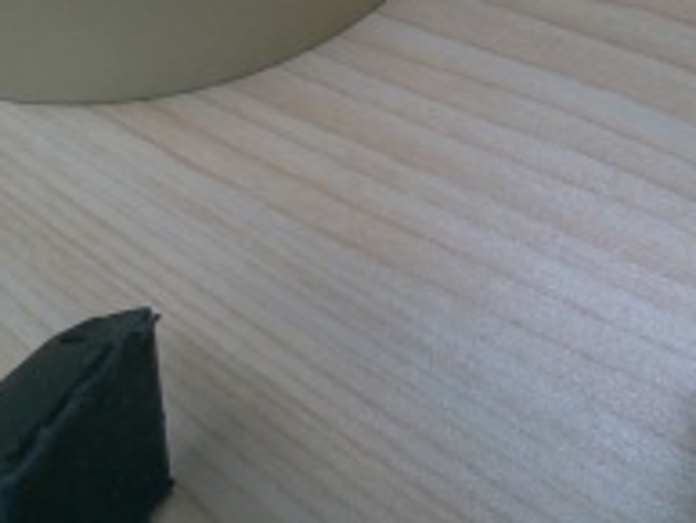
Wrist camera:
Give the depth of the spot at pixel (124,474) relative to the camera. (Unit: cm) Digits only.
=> 7.8
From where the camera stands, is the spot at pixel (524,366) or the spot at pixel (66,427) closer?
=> spot at pixel (66,427)
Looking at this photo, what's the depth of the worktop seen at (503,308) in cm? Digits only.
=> 11.2
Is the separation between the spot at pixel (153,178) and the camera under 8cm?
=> no
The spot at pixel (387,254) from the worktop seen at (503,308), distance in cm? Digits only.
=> 1.9
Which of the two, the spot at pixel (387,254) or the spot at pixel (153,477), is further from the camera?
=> spot at pixel (387,254)
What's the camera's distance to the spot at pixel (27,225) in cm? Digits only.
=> 12.5
